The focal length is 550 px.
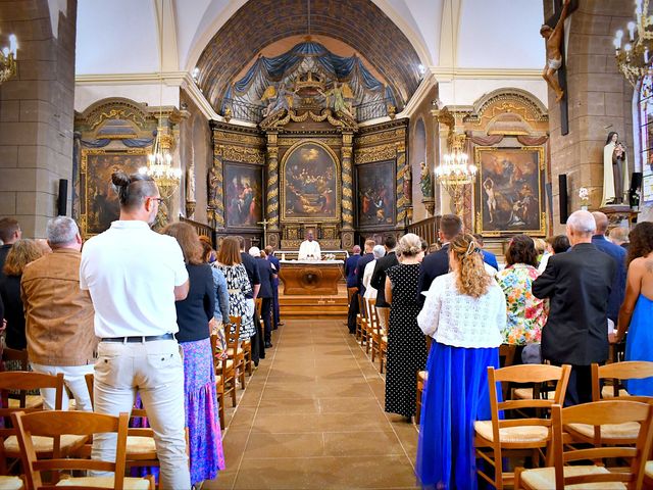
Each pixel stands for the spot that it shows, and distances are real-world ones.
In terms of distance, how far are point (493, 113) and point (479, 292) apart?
12.4 meters

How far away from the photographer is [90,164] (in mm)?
14664

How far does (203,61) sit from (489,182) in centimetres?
905

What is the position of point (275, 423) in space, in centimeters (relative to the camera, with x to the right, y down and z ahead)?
(-48, 169, 522)

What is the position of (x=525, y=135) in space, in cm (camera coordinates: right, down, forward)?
(531, -292, 1462)

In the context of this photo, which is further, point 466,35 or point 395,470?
point 466,35

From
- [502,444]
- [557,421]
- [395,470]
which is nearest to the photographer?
[557,421]

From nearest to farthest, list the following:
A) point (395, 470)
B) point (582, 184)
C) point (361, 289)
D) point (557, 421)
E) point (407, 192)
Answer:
point (557, 421) → point (395, 470) → point (582, 184) → point (361, 289) → point (407, 192)

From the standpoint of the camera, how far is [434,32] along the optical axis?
584 inches

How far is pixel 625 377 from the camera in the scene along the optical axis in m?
3.04

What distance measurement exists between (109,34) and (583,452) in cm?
1532

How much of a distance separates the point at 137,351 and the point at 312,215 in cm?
1843

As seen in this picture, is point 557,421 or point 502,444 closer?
point 557,421

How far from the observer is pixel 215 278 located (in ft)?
14.5

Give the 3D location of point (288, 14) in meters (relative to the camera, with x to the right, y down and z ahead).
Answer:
(-1.28, -7.72, 18.41)

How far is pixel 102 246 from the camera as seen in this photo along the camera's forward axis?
2643 mm

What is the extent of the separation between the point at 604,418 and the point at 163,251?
6.92 ft

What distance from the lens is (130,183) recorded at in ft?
9.06

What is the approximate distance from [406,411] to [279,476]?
1.65m

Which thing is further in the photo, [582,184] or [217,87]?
[217,87]

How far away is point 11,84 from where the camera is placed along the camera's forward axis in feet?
28.0

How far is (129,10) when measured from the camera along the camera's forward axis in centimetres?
1415

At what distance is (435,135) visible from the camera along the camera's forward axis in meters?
15.4
